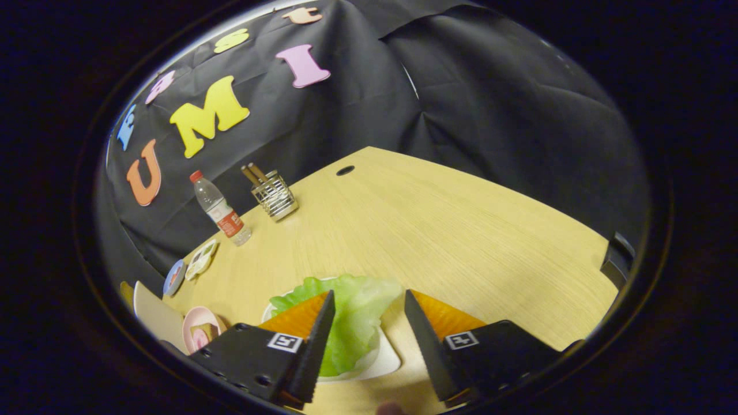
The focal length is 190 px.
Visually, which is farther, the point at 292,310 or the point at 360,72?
the point at 360,72

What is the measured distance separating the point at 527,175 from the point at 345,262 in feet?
2.280

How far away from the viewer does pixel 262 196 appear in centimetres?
38.8

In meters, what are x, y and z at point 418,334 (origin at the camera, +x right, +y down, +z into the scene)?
(0.029, 0.094, 0.092)

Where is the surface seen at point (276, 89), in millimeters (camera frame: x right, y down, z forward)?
(-415, -588, 530)

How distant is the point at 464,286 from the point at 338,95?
2.863 ft

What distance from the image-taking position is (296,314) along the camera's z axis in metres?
0.095

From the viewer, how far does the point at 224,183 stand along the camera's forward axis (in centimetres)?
59.6

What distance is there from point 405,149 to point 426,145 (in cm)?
12.0

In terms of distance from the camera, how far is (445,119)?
0.685m

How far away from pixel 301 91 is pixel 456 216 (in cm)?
80.8

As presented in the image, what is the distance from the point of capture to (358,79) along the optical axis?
641mm

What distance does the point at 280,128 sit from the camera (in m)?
0.631

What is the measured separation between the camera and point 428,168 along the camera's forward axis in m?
0.369

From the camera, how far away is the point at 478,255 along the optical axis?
17.0 cm

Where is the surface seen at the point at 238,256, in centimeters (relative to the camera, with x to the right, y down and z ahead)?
(-32.0, 12.5, 33.9)

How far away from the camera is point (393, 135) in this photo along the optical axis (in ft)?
2.750

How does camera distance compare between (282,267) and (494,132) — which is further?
(494,132)

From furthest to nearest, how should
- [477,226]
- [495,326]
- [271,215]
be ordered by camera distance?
1. [271,215]
2. [477,226]
3. [495,326]

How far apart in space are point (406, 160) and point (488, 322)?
41.9cm

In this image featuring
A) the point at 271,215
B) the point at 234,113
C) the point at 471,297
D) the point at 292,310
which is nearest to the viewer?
the point at 292,310

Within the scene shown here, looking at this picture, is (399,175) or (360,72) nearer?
(399,175)

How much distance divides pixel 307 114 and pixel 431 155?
66.1 cm
